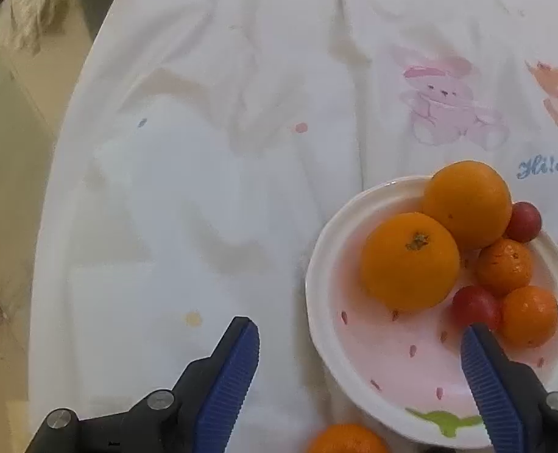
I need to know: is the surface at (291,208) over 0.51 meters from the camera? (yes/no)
no
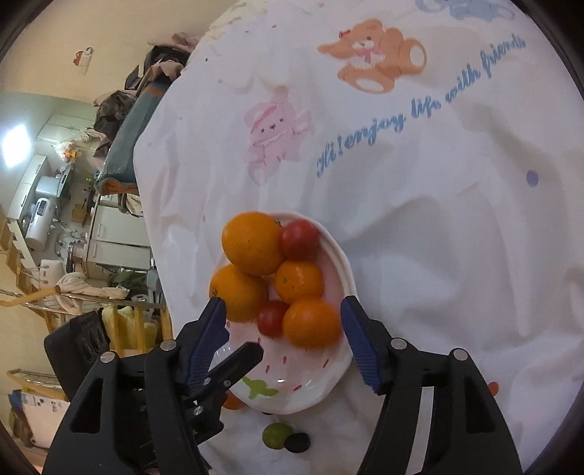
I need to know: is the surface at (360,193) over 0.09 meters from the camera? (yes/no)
yes
